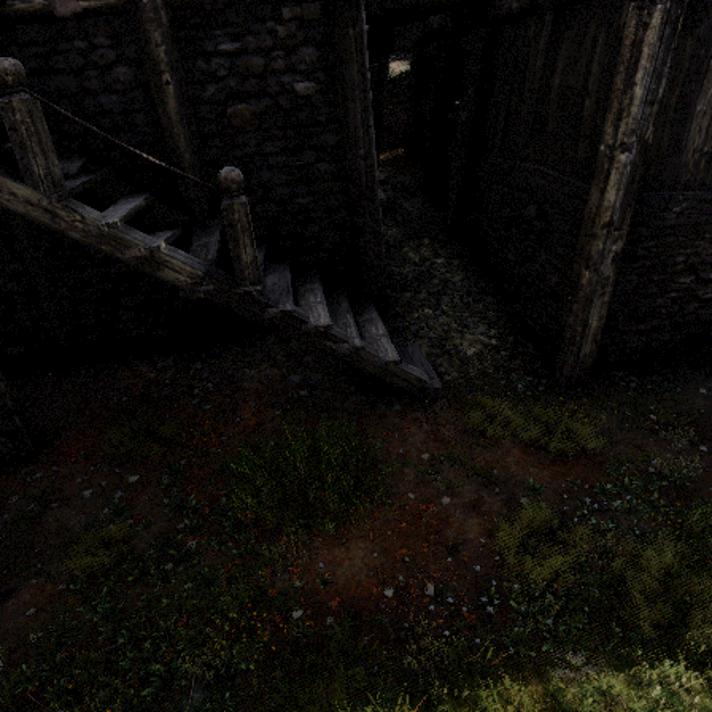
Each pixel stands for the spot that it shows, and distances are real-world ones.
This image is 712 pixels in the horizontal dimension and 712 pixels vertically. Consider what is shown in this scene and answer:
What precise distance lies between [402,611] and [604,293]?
4.82m

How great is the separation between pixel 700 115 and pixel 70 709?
8937 millimetres

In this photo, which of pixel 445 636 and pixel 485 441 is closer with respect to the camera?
pixel 445 636

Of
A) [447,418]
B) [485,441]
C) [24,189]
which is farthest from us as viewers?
[447,418]

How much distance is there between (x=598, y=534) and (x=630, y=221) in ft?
12.9

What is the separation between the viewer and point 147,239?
237 inches

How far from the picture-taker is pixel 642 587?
14.9 ft

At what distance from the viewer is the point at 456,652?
4.20 meters

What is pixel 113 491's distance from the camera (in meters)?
6.23

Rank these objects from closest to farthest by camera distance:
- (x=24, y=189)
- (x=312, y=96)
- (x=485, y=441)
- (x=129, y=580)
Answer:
(x=129, y=580), (x=24, y=189), (x=485, y=441), (x=312, y=96)

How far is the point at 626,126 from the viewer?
19.6 feet

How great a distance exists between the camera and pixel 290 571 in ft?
16.5

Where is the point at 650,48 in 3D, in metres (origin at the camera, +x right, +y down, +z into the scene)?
(3.18, -3.27, 5.68)

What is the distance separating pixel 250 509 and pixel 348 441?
1482 millimetres

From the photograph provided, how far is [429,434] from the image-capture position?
678cm

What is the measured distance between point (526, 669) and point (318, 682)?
5.64 ft

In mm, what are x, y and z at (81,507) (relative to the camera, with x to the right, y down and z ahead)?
(-3273, 1847, 6017)

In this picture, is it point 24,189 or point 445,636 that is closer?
point 445,636

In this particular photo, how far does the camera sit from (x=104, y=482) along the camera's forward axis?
6333 mm

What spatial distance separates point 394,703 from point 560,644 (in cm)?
152

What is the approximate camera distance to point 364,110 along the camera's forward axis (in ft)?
25.0

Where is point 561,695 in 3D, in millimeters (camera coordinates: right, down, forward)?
(1613, 2670, 3766)

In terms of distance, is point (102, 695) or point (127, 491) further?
point (127, 491)
